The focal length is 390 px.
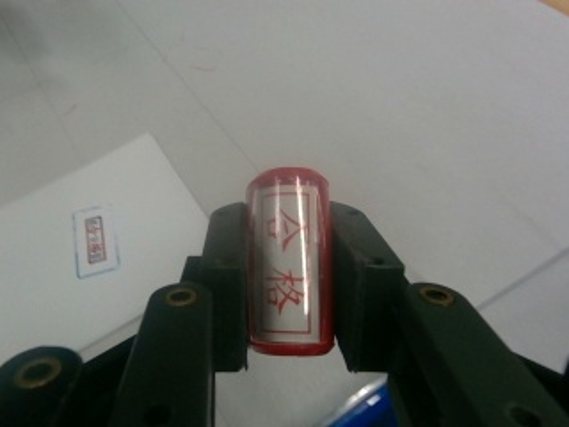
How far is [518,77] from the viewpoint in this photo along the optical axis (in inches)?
11.93

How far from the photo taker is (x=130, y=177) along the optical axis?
9.33 inches

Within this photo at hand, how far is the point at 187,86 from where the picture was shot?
283 mm

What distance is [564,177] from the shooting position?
25.5 cm

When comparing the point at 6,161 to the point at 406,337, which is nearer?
the point at 406,337

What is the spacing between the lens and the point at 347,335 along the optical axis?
3.21 inches

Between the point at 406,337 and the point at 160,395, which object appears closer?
the point at 160,395

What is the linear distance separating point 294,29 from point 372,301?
0.980ft

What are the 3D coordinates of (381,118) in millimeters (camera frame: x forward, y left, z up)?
(275, -66, 66)

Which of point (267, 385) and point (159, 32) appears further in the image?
point (159, 32)

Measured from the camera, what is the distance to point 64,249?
210mm

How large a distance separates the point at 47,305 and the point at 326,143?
0.19 metres

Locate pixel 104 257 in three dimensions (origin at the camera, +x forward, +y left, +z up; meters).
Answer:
(0.209, 0.101, -0.025)

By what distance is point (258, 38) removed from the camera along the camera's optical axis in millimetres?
314

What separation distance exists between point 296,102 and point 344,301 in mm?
218

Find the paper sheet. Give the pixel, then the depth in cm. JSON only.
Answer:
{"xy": [8, 285], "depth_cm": 19.7}

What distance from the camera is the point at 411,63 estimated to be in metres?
0.31

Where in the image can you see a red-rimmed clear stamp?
(288, 262)

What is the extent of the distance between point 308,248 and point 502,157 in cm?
22.3
